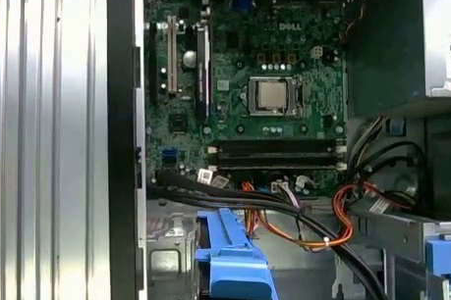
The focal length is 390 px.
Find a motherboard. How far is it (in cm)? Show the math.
Pixel: (246, 98)
Endpoints: (241, 180), (247, 6)
Apparent size = √((247 - 241)² + (180 - 6)²) = 174 px
Physical size ≈ 20.4 cm
Depth = focal length × physical size / apparent size = 390 × 20.4 / 174 = 45.7 cm
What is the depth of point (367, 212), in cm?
39.6
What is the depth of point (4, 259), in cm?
44.6
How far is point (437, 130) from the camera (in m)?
0.452
